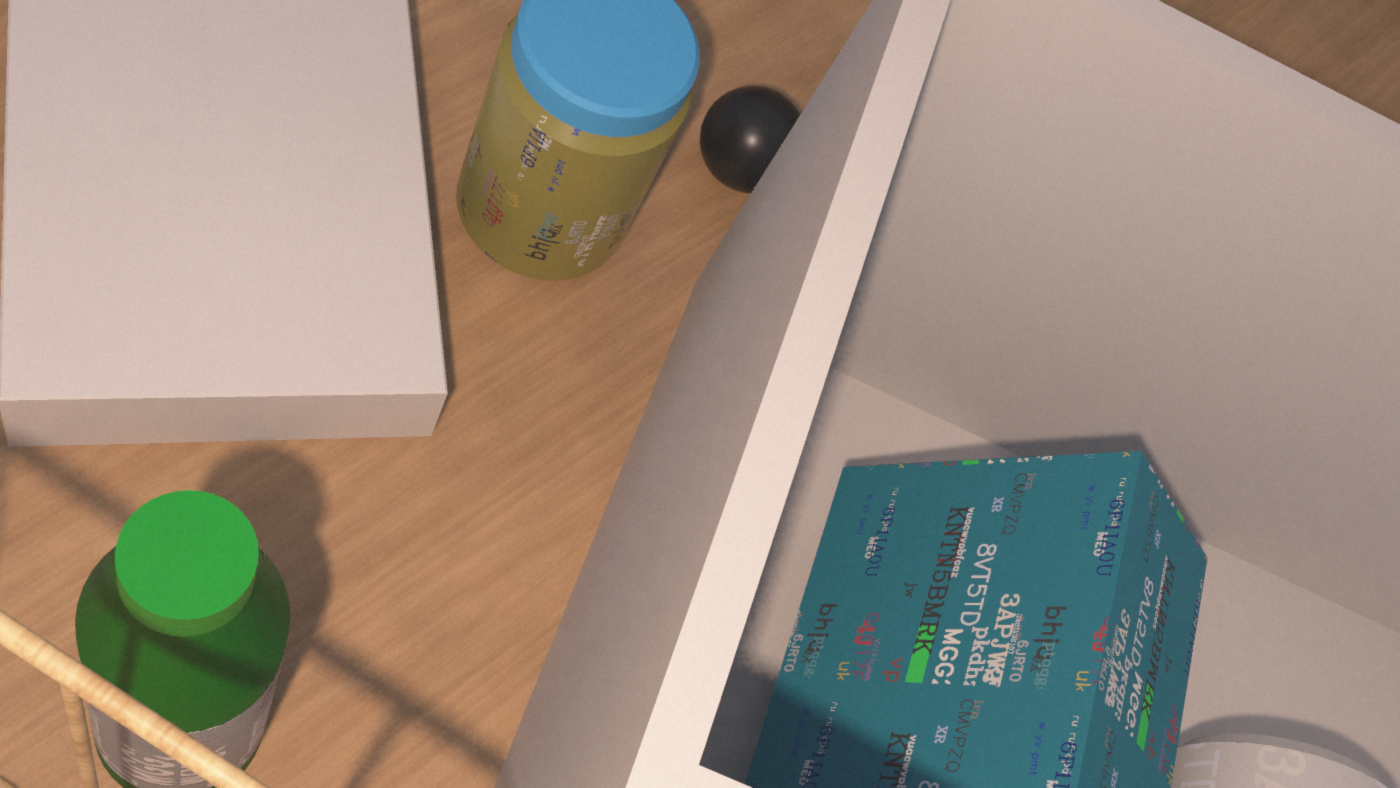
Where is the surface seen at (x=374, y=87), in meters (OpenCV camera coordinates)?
(-0.117, -0.110, 0.543)

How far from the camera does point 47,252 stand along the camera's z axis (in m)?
0.480

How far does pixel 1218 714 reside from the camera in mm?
583

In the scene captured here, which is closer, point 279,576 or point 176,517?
point 176,517

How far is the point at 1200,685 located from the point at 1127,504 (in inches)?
6.46

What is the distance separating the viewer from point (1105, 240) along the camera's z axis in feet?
1.591

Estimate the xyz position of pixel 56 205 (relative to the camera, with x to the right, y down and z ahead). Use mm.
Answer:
(-207, -61, 487)

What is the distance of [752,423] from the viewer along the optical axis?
0.321 m

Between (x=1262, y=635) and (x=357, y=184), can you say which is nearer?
(x=357, y=184)

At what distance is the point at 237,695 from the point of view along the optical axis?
1.207ft

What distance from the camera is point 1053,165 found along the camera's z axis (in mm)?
464

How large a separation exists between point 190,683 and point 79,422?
0.514 feet

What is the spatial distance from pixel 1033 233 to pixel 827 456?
12.9cm

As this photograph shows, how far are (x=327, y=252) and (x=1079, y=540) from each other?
0.263 m

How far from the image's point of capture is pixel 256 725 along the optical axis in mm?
418

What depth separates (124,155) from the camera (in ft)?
1.647

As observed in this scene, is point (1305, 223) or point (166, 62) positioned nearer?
point (1305, 223)

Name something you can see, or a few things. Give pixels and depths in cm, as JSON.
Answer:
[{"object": "ball", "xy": [745, 134], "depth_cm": 58.6}, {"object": "bottle", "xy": [184, 634], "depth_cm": 33.7}]
